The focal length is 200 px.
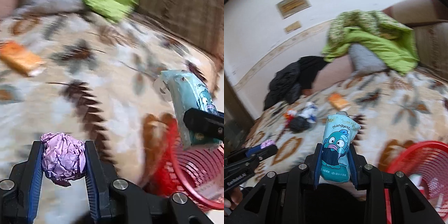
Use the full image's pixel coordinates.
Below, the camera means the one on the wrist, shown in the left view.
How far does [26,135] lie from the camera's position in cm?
27.3

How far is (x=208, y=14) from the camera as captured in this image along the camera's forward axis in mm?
583

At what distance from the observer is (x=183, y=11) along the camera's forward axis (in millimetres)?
647

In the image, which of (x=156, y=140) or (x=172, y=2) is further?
(x=172, y=2)

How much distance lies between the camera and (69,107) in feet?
1.095

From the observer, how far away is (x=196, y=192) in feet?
0.845

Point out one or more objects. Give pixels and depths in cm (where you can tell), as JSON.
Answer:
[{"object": "crumpled purple foil ball", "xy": [63, 160], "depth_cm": 10.0}, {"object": "orange packet", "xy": [20, 59], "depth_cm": 37.5}, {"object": "basket", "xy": [209, 171]}]

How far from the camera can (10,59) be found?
14.51 inches

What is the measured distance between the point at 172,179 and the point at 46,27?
561 millimetres

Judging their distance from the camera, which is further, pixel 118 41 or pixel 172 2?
pixel 172 2

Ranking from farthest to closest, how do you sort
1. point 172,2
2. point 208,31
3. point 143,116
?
point 172,2, point 208,31, point 143,116

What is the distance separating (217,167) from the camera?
15.59 inches

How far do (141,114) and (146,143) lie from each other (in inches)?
2.36

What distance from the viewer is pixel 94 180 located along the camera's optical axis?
3.41 inches

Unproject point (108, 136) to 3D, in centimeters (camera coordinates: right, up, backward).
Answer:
(-0.5, -3.8, -31.1)

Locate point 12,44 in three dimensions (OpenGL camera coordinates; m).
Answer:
(-0.222, 0.155, -0.386)

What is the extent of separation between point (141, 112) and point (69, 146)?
0.269m

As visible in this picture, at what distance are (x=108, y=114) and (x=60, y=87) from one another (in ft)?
0.364
